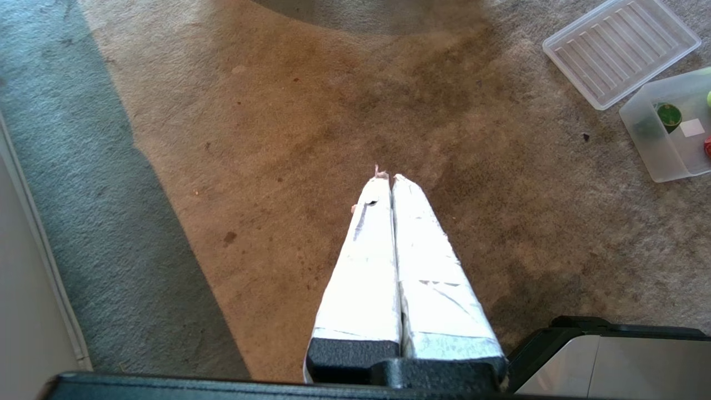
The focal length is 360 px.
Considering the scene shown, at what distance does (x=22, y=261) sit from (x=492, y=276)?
0.677 meters

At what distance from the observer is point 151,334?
2.004ft

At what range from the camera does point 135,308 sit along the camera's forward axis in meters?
0.621

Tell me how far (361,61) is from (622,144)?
20.90 inches

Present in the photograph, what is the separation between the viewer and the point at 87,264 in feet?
2.092

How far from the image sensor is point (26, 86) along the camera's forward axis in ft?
2.353

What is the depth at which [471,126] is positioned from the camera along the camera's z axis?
2.272 feet

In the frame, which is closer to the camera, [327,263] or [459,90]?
[327,263]

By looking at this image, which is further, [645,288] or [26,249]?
[645,288]

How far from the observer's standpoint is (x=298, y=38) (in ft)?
2.434

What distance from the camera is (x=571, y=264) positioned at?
0.633 metres

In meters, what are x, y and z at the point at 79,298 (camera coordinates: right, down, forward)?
(-0.484, 0.157, 0.624)

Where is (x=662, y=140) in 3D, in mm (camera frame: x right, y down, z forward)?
(541, -122, 631)

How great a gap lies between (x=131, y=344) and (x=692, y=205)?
1028 mm

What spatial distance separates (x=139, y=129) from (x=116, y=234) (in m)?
0.206

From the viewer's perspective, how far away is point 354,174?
0.673 m

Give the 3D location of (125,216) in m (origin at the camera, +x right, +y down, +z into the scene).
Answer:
(-0.424, 0.015, 0.657)

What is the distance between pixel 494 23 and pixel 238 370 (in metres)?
0.831

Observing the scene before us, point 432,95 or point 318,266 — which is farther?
point 432,95

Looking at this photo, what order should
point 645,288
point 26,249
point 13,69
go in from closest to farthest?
point 26,249 → point 645,288 → point 13,69

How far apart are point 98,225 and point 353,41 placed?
0.604m

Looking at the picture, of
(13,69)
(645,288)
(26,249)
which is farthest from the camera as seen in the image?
(13,69)

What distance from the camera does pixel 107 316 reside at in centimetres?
61.8
